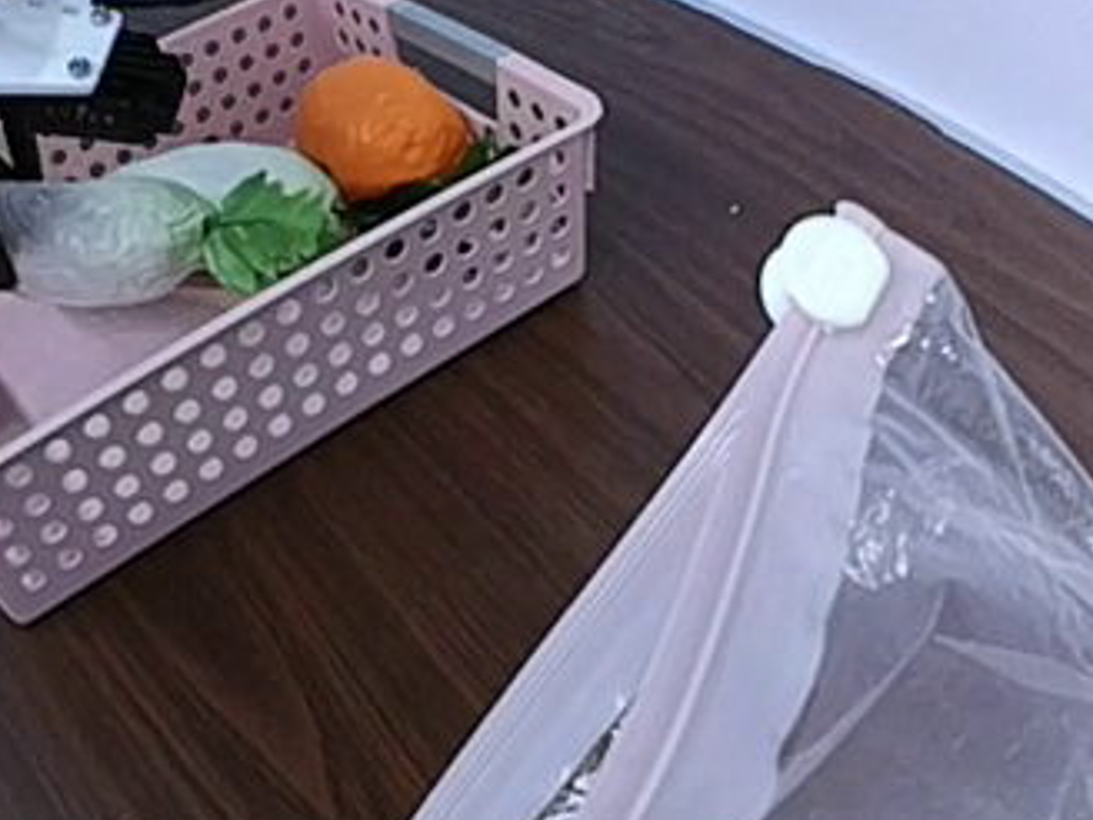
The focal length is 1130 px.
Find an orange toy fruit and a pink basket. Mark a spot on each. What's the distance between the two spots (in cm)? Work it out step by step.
Orange toy fruit: at (378, 128), depth ≈ 45.1 cm
Pink basket: at (54, 438), depth ≈ 34.4 cm
Gap in the image plane ≈ 16.8 cm
Depth gap = 45.1 - 34.4 = 10.7 cm
Straight-line distance = √(gap in the image plane² + depth gap²) = √(16.8² + 10.7²) = 19.9 cm
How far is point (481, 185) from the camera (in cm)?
38.7
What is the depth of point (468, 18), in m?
0.633
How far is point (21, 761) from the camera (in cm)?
36.0
